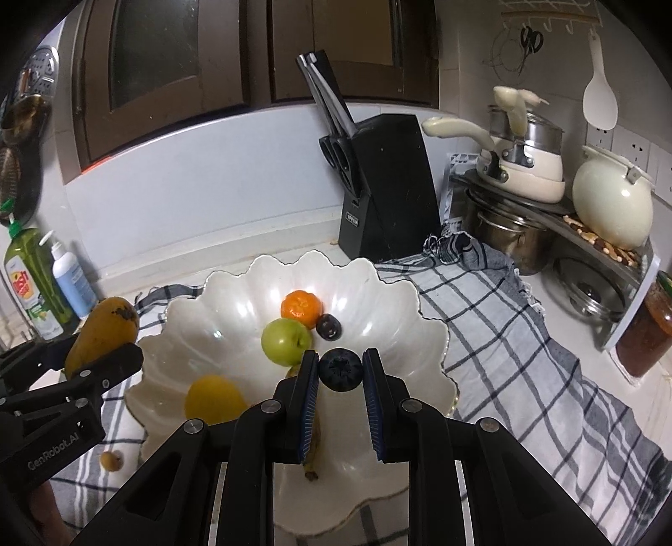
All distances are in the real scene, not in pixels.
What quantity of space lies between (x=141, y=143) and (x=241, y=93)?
0.601ft

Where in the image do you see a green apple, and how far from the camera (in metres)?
(286, 340), 0.232 metres

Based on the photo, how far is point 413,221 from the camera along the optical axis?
0.383m

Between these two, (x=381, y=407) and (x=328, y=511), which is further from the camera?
(x=328, y=511)

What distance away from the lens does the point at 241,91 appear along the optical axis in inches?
11.57

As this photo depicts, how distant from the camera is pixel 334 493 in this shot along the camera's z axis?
144mm

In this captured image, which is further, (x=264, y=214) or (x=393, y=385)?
(x=264, y=214)

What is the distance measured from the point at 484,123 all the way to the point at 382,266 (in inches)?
16.01

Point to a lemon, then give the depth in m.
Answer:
(214,399), 0.172 m

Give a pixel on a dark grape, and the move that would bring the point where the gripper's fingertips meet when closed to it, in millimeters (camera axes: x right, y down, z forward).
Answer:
(329, 326), offset (-12, 3, 142)

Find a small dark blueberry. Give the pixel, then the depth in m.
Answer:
[340,370], 0.115 m

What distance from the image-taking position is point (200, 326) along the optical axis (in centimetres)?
26.3

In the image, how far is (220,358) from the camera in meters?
0.260

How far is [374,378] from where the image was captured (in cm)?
9.4

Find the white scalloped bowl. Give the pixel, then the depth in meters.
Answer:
(391, 303), 0.263 meters

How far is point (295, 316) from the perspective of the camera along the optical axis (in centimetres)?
27.4

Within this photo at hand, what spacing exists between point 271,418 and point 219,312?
244 millimetres

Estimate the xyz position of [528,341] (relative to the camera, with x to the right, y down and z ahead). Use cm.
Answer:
(23.3, 6.5, 25.3)

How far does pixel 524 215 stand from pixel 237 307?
0.432m

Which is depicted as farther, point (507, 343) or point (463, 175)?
point (463, 175)

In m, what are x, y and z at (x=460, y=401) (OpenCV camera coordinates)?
(0.119, 0.111, 0.219)

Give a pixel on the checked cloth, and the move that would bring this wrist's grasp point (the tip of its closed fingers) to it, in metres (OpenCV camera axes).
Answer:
[504, 319], offset (0.217, 0.004, 0.162)

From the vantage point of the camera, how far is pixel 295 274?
307mm
